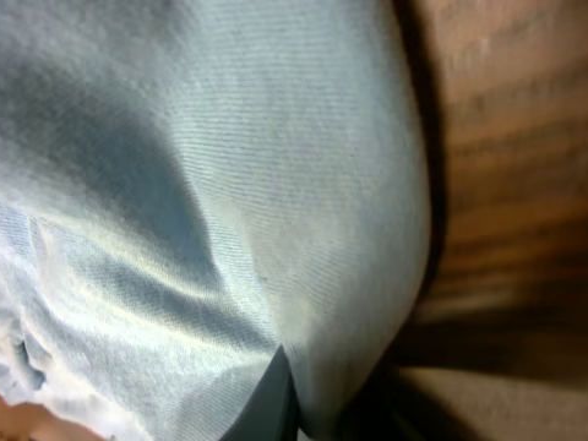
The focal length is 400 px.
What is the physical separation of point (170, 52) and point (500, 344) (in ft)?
0.27

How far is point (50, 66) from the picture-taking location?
92 mm

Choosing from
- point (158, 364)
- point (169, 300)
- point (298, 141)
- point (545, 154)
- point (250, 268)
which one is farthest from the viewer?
point (158, 364)

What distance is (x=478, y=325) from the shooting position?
72 millimetres

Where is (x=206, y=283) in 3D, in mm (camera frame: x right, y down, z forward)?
(-22, 16, 104)

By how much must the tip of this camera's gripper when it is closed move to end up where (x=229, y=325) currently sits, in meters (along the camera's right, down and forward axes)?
(-0.022, -0.007, 0.010)

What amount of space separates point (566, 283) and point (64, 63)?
0.353ft

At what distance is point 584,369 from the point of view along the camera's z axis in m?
0.06

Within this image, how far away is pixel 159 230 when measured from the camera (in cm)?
10.3

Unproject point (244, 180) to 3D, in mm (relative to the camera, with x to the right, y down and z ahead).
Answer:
(-10, -8, 80)

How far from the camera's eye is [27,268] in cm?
16.9

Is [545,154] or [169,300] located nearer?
[545,154]

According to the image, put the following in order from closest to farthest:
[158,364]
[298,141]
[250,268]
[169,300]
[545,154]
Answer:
1. [545,154]
2. [298,141]
3. [250,268]
4. [169,300]
5. [158,364]

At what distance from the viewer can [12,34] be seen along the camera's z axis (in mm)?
93

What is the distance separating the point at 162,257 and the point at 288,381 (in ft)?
0.17

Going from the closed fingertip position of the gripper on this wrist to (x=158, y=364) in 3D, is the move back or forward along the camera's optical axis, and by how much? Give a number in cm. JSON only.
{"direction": "forward", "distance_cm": 4.3}

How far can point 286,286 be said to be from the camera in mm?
86

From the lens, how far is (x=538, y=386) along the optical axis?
2.82 inches

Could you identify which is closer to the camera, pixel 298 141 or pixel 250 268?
pixel 298 141

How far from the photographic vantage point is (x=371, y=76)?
0.06 m

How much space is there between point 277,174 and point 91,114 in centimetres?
5.1

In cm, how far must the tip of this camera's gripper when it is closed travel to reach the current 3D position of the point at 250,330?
1.9

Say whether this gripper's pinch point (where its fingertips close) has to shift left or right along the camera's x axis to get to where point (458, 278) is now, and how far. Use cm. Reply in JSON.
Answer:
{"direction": "right", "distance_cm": 2.4}

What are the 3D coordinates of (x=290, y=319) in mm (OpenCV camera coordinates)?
(-1, 21, 87)

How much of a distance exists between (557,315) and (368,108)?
46 millimetres

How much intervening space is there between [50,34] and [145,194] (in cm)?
3.9
